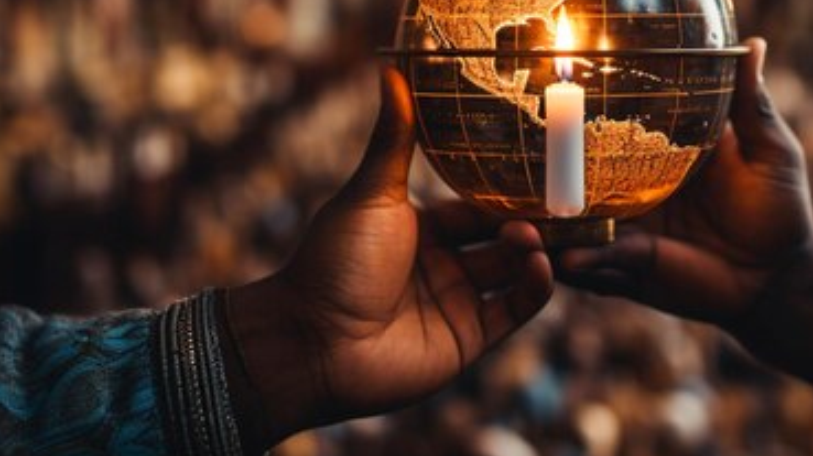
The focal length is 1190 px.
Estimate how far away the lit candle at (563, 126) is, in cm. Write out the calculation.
Edge pixels: (565, 11), (564, 217)
Physical size ≈ 7.0 cm
Apparent size = √((565 - 564)² + (217 - 11)²) = 206 px
Distance = focal length × physical size / apparent size = 1190 × 7.0 / 206 = 40.4 cm
